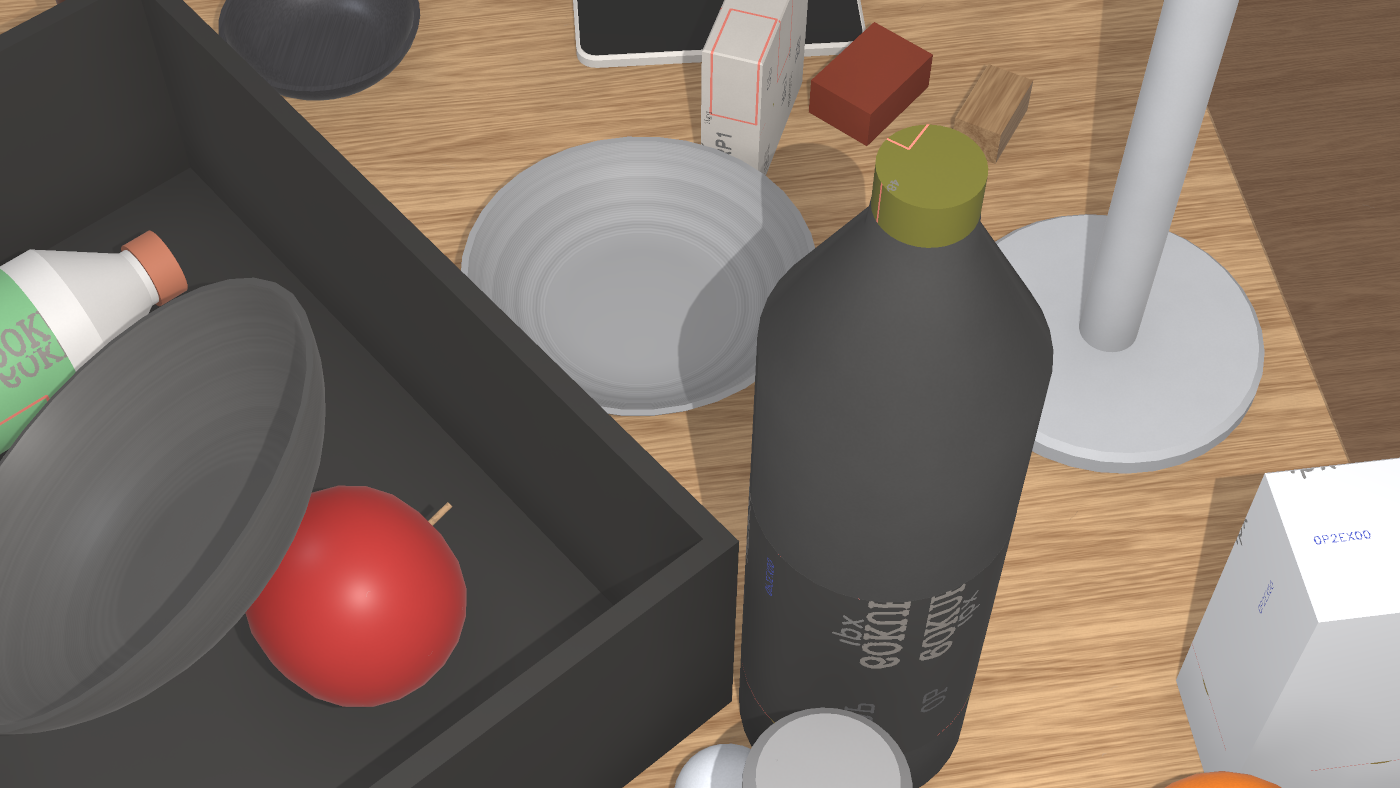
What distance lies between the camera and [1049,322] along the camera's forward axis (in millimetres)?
882

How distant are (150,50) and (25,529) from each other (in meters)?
0.226

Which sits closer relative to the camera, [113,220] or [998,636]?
[998,636]

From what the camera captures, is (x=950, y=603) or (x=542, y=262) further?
(x=542, y=262)

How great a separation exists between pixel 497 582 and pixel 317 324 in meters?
0.157

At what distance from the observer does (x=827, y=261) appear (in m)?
0.574

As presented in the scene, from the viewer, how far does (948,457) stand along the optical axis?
0.576 meters

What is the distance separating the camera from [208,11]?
39.74 inches

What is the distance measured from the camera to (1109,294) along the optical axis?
84.4 centimetres

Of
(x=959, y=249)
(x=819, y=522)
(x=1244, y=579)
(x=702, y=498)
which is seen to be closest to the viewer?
(x=959, y=249)

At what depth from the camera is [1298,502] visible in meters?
0.667

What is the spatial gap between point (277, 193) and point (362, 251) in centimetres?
7.0

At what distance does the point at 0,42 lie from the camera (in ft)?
2.717

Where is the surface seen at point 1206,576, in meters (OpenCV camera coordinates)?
(0.207, 0.074, 0.825)

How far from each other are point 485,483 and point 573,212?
0.475ft

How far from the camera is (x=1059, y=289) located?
89.3cm

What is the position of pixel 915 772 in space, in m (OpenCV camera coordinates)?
(0.080, 0.141, 0.754)
